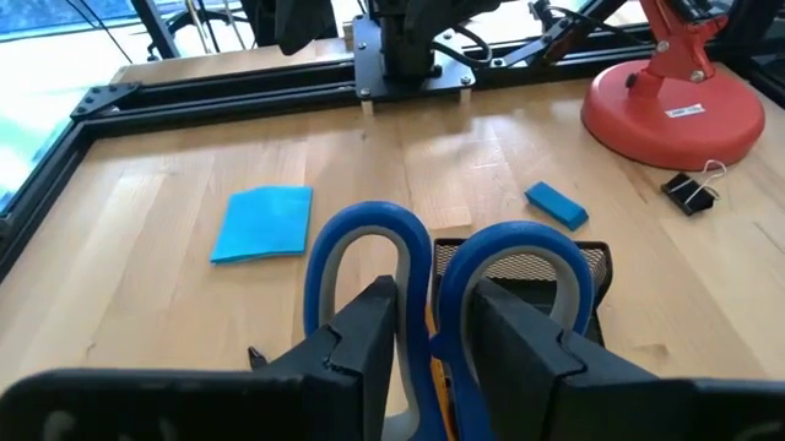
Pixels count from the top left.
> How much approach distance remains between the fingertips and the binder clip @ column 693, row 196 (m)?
0.198 m
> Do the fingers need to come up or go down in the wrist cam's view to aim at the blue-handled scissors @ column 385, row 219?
up
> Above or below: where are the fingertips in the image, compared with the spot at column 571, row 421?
above
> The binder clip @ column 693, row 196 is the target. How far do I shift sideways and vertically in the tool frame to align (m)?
right: 0.220 m, down: 0.029 m
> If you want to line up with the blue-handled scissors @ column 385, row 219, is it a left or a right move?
left
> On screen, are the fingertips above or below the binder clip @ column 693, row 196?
below
